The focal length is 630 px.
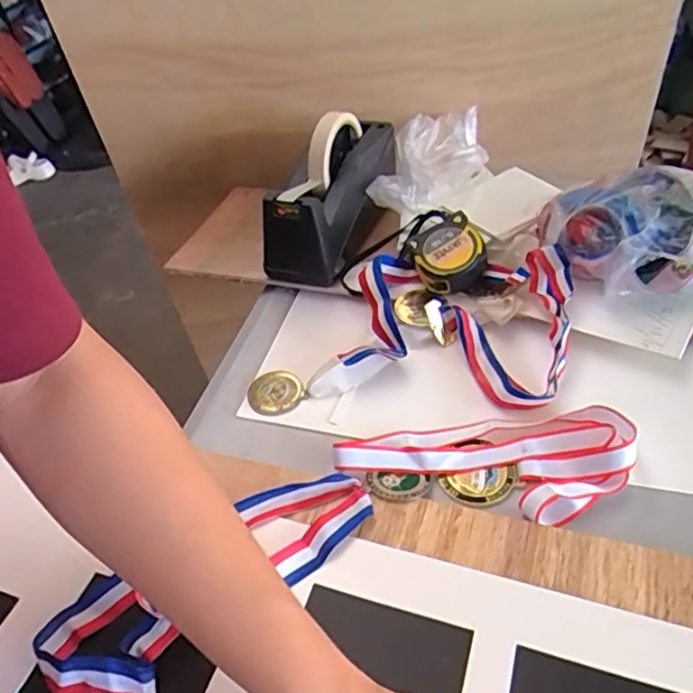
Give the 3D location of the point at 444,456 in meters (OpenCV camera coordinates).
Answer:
(0.076, 0.085, 0.494)

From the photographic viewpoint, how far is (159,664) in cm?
39.0

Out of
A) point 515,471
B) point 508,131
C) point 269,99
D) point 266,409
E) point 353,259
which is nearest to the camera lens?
point 515,471

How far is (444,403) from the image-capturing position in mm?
543

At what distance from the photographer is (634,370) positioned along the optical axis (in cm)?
54.9

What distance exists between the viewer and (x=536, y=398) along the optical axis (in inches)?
20.14

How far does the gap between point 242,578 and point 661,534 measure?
0.301 meters

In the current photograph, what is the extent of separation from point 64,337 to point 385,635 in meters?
0.261

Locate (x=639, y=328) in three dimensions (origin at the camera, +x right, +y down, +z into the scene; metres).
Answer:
(0.260, -0.016, 0.563)

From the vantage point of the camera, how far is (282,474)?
491mm

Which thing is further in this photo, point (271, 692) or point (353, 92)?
point (353, 92)

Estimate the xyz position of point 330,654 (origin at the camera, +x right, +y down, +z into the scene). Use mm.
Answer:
(-7, 144, 296)

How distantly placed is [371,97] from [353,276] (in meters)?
0.291

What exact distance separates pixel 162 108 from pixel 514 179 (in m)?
0.432

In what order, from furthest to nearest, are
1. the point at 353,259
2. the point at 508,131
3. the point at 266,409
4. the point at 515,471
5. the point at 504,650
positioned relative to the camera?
the point at 508,131 → the point at 353,259 → the point at 266,409 → the point at 515,471 → the point at 504,650

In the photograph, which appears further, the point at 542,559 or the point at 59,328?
the point at 542,559

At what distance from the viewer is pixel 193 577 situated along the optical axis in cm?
30.0

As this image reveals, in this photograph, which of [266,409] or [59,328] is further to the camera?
[266,409]

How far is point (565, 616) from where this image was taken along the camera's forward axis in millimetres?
391

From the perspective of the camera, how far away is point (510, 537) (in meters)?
0.435

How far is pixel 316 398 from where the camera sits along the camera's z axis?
1.820 feet

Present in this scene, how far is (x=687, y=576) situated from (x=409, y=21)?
646mm

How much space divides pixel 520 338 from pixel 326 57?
17.33 inches
